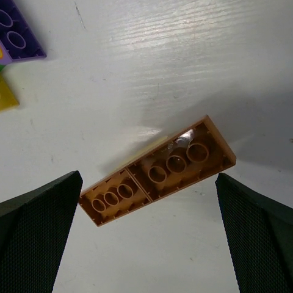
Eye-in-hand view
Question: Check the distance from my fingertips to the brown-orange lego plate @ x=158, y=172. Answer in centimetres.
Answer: 0.9cm

